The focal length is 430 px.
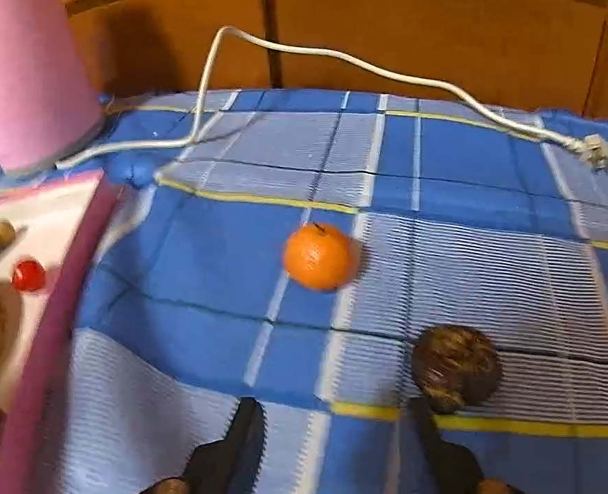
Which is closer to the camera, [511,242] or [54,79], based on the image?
[511,242]

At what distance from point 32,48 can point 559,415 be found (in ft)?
1.709

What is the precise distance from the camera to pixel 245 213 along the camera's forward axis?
31.4 cm

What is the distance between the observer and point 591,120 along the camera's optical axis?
41.3 cm

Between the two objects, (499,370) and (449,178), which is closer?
(499,370)

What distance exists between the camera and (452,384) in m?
0.179

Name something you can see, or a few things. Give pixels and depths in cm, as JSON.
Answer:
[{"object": "dark brown fruit", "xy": [455, 367], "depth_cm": 18.2}]

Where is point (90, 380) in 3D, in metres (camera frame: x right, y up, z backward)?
(-0.110, -0.064, -0.190)

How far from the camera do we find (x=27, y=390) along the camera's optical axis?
179 mm

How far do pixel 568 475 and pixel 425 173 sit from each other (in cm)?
25.0

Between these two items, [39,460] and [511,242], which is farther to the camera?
[511,242]

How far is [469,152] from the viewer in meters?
0.359

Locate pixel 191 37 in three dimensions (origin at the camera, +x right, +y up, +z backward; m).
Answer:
(-0.143, 0.265, -0.479)

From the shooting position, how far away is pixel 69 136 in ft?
1.320

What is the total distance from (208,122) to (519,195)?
31.3 cm

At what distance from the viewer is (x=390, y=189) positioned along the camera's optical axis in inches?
12.74

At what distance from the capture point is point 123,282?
0.253m

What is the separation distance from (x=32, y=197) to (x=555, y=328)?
416 mm
